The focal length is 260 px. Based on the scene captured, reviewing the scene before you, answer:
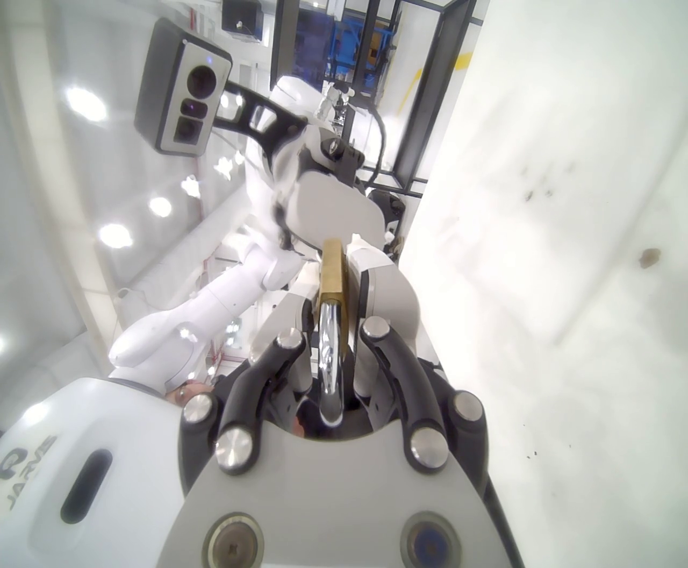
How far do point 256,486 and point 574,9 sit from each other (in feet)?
1.40

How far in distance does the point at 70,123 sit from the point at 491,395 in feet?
14.25

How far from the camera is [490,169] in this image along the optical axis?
336mm

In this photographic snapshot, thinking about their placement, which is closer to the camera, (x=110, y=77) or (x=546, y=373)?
(x=546, y=373)

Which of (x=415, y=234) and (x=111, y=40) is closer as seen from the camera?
(x=415, y=234)

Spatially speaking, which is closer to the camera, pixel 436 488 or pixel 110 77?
pixel 436 488

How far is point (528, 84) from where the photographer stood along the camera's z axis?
28.1 cm

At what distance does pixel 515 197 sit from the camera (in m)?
0.28

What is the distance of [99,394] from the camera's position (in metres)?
0.31

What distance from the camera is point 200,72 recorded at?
0.13 metres

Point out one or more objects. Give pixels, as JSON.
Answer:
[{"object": "chrome shackle", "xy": [330, 344]}, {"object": "brass padlock", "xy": [334, 269]}]

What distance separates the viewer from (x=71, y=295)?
10.403 feet

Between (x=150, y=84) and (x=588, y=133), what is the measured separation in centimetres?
32.6

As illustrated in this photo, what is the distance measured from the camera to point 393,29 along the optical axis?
358.2 centimetres

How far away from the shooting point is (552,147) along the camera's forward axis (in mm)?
240

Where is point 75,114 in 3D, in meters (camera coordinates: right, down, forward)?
(-2.993, -1.774, 2.633)

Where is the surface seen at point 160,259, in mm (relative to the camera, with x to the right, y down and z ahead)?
(-3174, -214, 4446)

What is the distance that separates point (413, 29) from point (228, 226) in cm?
459.3
